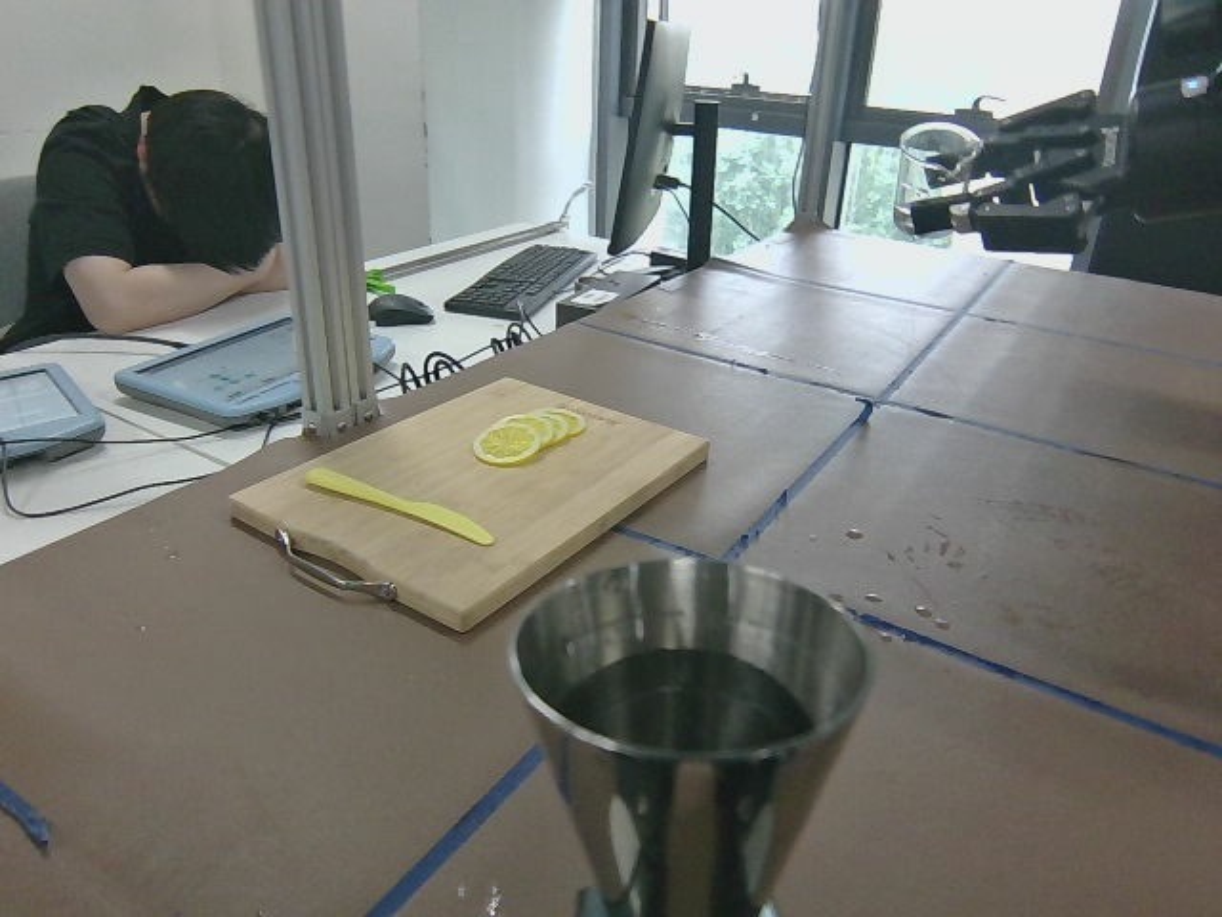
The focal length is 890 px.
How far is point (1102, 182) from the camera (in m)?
0.511
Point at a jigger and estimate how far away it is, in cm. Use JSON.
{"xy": [694, 688], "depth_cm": 21.4}
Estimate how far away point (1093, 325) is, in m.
1.245
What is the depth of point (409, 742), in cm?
48.0
